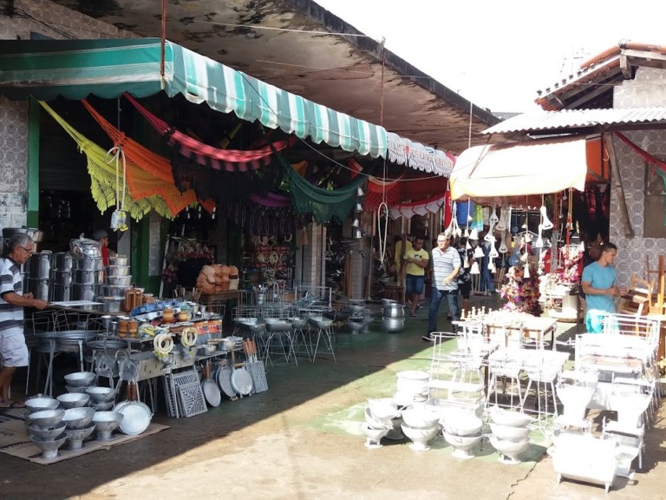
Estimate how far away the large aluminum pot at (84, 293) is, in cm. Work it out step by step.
Endpoints: (72, 292), (97, 292)
Actual size ≈ 28.1 cm
Size in the image = 97 - 72 = 25 px
Focal length ≈ 670 px
Distance from the camera = focal length * actual size / size in the image = 670 * 28.1 / 25 = 753.1 cm
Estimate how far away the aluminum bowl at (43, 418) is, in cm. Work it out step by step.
Endpoints: (26, 420), (63, 415)
Actual size ≈ 29.4 cm
Size in the image = sqrt((63 - 26)^2 + (420 - 415)^2) = 37 px
Distance from the camera = focal length * actual size / size in the image = 670 * 29.4 / 37 = 532.4 cm
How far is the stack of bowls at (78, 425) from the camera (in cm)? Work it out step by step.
Endpoints: (79, 407), (78, 449)
Actual size ≈ 34.9 cm
Size in the image = sqrt((79 - 78)^2 + (449 - 407)^2) = 42 px
Distance from the camera = focal length * actual size / size in the image = 670 * 34.9 / 42 = 556.7 cm
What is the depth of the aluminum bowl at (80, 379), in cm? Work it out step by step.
Endpoints: (64, 378), (95, 379)
Actual size ≈ 29.6 cm
Size in the image = sqrt((95 - 64)^2 + (379 - 378)^2) = 31 px
Distance from the camera = focal length * actual size / size in the image = 670 * 29.6 / 31 = 639.7 cm
